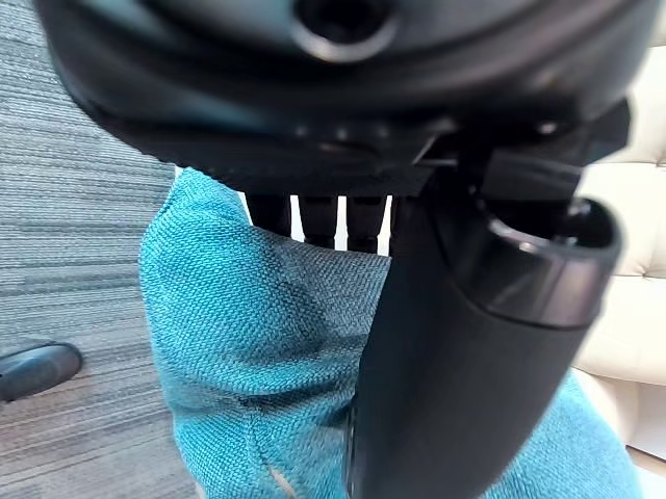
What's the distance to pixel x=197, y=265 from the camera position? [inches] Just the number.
3.3

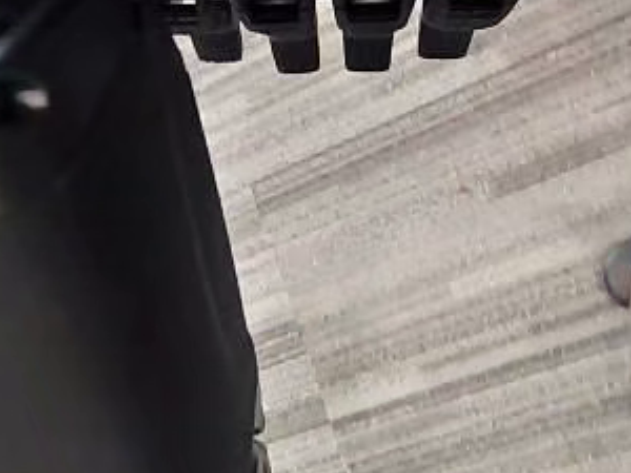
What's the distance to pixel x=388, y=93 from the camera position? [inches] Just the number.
25.4

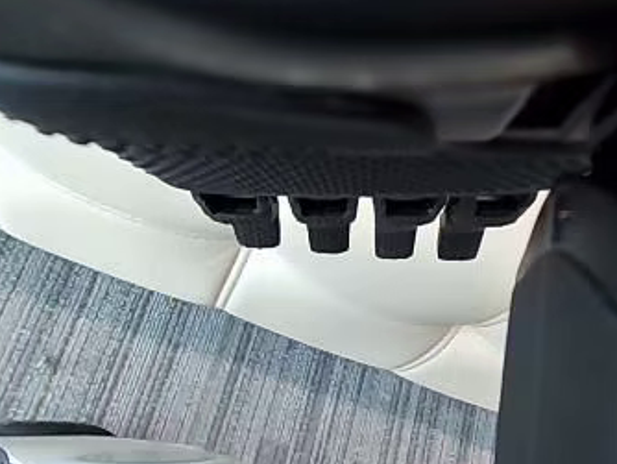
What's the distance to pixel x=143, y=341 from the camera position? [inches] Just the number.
24.4

